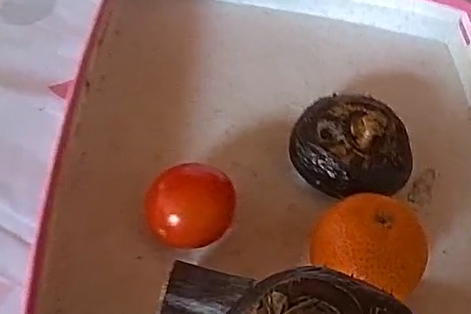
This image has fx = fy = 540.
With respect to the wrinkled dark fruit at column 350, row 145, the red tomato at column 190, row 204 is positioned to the left in the frame.
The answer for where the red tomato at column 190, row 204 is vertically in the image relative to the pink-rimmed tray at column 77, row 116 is down.
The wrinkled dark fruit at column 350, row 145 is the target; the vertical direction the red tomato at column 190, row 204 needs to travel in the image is up.
